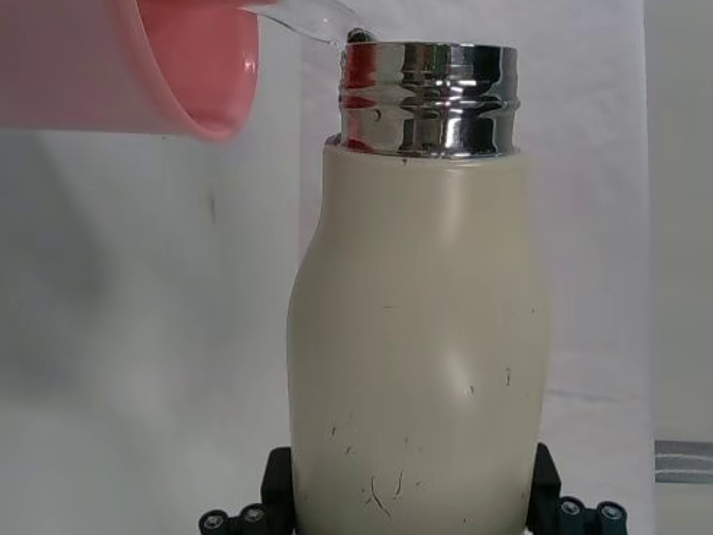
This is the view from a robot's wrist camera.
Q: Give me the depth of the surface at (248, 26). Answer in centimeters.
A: 16.0 cm
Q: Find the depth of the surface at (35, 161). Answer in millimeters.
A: 199 mm
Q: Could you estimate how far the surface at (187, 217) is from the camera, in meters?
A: 0.298 m
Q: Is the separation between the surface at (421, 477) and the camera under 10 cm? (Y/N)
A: N
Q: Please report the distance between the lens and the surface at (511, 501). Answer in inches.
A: 5.6 in
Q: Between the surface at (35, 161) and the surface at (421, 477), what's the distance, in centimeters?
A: 16.5 cm
